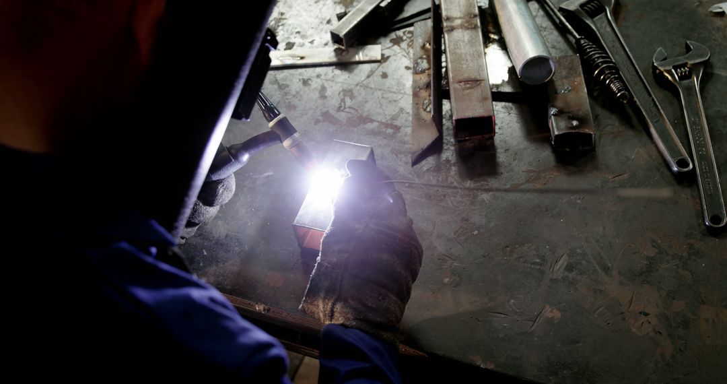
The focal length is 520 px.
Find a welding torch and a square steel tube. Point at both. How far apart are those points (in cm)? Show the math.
Welding torch: at (260, 143), depth ≈ 70.7 cm
Square steel tube: at (319, 209), depth ≈ 67.2 cm
Difference across the image ≈ 12.1 cm
Depth difference = 70.7 − 67.2 = 3.5 cm
Distance = √(difference across the image² + depth difference²) = √(12.1² + 3.5²) = 12.6 cm
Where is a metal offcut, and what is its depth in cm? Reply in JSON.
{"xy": [570, 108], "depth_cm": 74.6}
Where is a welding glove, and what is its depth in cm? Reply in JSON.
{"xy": [365, 257], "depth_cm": 55.2}
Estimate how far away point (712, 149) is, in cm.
70.3
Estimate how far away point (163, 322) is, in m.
0.371
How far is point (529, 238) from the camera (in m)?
0.681
